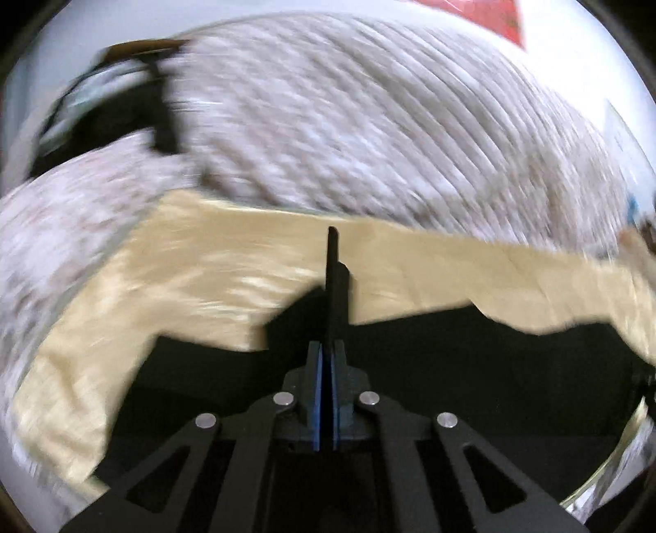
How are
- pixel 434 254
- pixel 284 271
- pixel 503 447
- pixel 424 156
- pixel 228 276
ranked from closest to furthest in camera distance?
pixel 503 447 → pixel 228 276 → pixel 284 271 → pixel 434 254 → pixel 424 156

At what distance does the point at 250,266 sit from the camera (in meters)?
0.300

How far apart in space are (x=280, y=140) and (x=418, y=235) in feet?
1.008

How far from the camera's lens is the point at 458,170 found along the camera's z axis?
1.345 feet

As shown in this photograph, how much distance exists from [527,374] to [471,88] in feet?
1.612

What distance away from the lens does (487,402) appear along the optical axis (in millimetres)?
161

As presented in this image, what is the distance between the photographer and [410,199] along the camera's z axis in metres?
0.448

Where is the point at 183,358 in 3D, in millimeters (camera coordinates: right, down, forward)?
(-117, 64, 180)

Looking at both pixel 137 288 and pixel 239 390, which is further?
pixel 137 288

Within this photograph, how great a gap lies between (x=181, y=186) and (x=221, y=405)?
1.325 feet

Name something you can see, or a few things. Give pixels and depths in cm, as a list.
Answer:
- pants [451,369]: 19.0 cm

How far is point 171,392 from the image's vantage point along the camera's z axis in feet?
0.505

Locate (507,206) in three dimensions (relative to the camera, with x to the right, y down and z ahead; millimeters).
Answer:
(428, -177, 454)

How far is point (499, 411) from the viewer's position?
15.2 centimetres

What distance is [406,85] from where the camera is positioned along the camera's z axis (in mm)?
352

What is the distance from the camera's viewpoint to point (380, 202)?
1.491ft

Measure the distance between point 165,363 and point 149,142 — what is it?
0.401m

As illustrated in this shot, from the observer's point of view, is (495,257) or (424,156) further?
(424,156)
